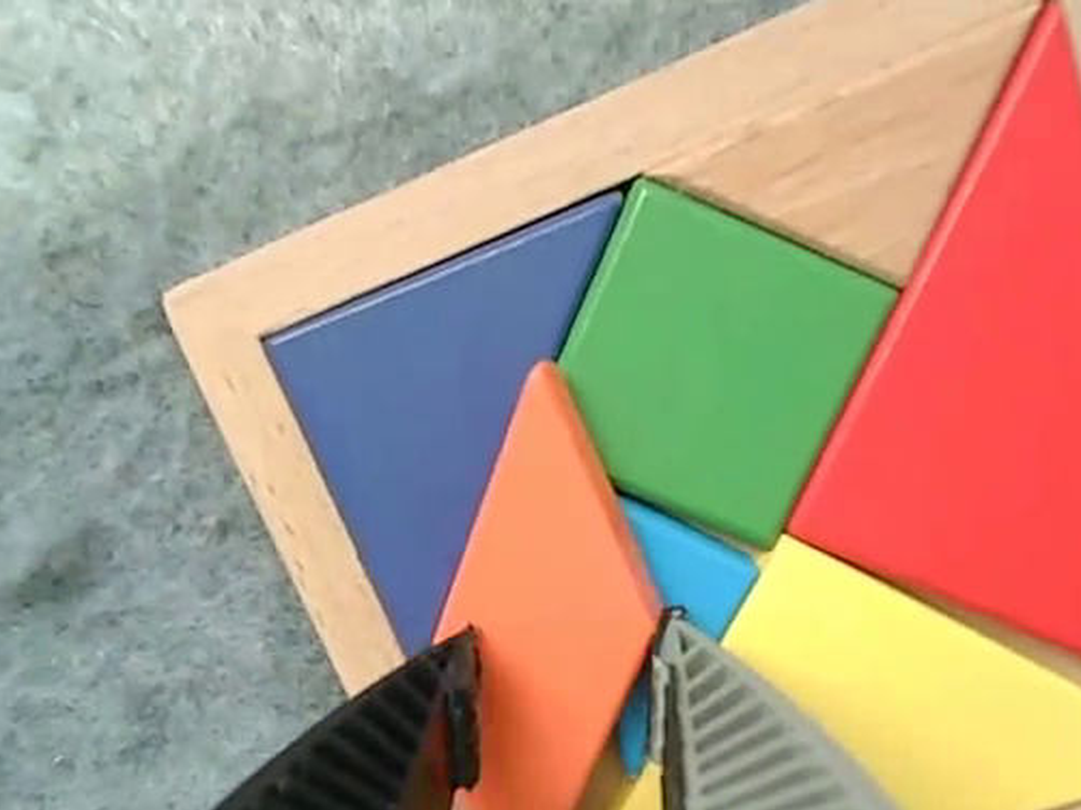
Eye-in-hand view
From the point of view of a person staring straight into this camera, is the green square toward their right or left?
[A] right
[B] left
B
If the gripper drifted off the green square and ended up over the blue triangle at column 401, row 382, which way did it drift, left or right?
[A] left
[B] right
A
Suppose a straight sweep across the picture passes the big red triangle at column 1000, row 475 and then the blue triangle at column 401, row 382. Does it end on the right or left side?
[A] left
[B] right
A
If the robot must leave behind whichever item appears nearer the bottom of the photo, which of the big red triangle at column 1000, row 475 or the green square does it take?
[A] the big red triangle
[B] the green square
B
